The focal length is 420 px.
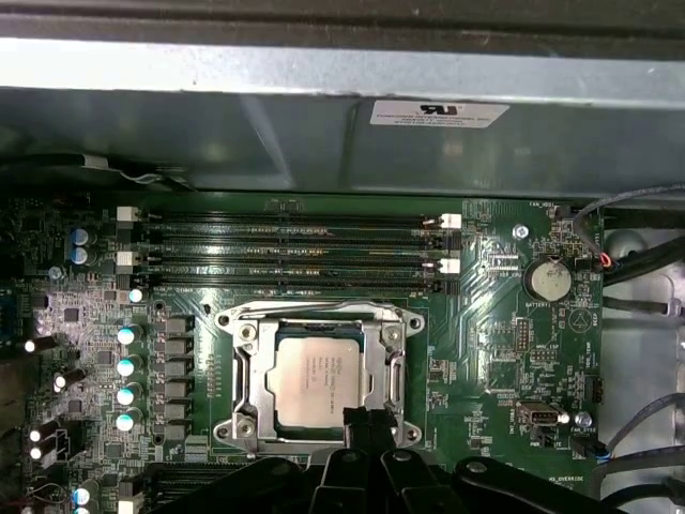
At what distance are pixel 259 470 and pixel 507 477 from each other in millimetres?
61

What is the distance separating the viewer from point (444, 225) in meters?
0.194

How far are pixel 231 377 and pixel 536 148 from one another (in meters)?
0.166

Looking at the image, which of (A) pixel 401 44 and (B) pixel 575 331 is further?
(B) pixel 575 331

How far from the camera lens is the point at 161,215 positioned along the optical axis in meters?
0.203

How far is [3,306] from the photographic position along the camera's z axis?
201mm

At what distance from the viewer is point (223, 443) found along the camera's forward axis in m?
0.209

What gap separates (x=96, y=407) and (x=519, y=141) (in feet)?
0.720

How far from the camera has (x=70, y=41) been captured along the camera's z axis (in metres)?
0.059

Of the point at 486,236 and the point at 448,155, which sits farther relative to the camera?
the point at 486,236

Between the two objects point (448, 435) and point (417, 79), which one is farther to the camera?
point (448, 435)

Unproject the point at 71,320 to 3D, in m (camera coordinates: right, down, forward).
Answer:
(-0.133, 0.028, 0.205)

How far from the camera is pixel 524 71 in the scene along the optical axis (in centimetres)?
6.1

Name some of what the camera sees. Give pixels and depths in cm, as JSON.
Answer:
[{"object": "cpu cover", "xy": [386, 368], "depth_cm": 20.4}]

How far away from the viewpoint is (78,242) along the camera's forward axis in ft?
0.647

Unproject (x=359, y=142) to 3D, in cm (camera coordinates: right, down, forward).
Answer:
(0.5, -3.5, 12.6)

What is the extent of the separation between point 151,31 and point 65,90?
15 mm

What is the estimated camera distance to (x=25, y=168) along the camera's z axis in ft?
0.500
